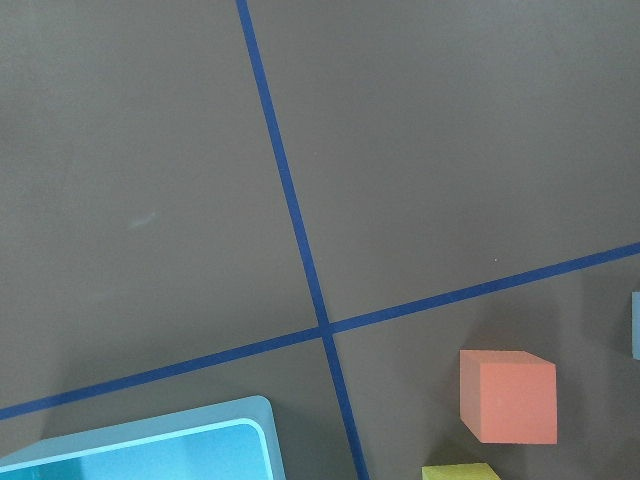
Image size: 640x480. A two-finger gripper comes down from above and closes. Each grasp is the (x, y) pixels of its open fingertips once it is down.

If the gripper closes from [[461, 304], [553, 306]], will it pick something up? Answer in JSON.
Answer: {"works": false, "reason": "misses"}

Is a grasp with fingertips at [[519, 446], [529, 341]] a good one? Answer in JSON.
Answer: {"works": true}

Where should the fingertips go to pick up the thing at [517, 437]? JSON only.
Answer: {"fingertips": [[500, 343], [513, 444]]}

